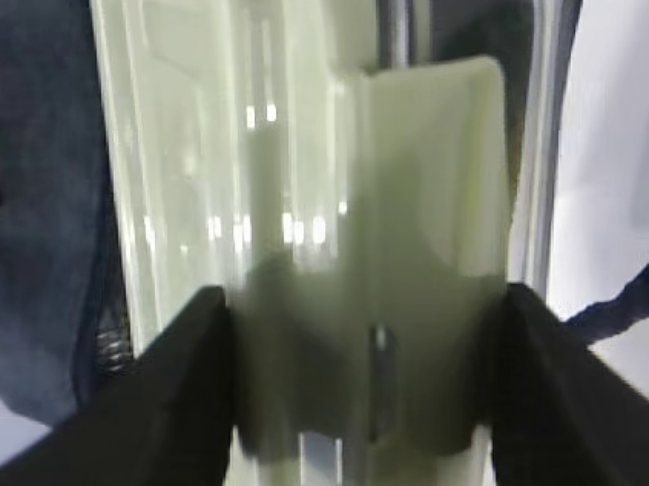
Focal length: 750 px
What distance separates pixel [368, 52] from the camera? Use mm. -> About 87mm.
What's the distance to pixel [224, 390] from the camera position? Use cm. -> About 10.6cm.
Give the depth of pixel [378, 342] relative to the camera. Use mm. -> About 96mm.
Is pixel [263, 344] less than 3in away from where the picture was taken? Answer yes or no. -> No.
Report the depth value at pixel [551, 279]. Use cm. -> About 40.5cm.
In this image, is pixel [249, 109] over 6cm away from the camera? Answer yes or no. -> Yes.
